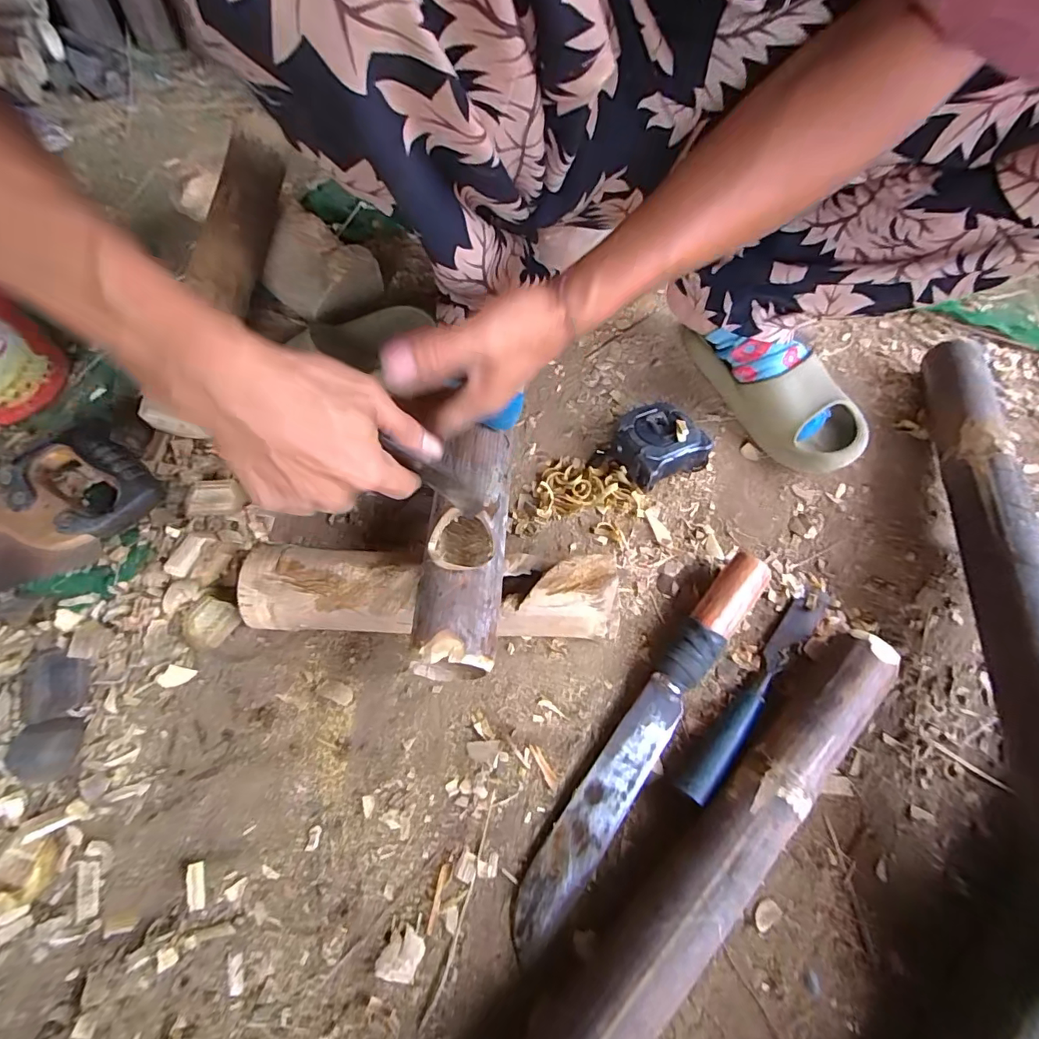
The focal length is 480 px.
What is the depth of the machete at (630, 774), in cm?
38.2
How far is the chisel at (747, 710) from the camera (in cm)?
40.2
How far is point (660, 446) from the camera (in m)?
0.48
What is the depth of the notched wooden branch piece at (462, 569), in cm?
39.7
